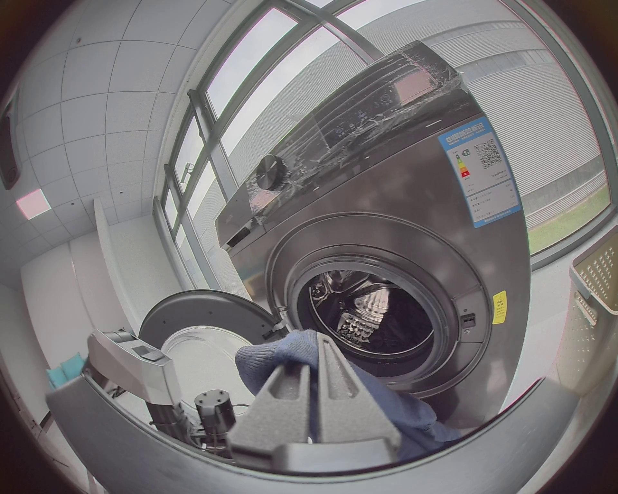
Of the surface at (429, 276) and the surface at (201, 160), is the latter farther from the camera?
yep
closer to camera: the surface at (293, 120) or the surface at (431, 351)?
the surface at (431, 351)
I'm wondering how far the surface at (201, 160) is from the surface at (381, 263).
2283 mm
How far does the surface at (230, 367) lie from the point of view of this shot?
284 mm
Is it more than 100 mm from the camera to the surface at (381, 263)?
yep
Compute the depth of the surface at (290, 206) in camera coordinates.
267 mm
Please give distance of the surface at (293, 120) from the surface at (230, 367).
1330 mm
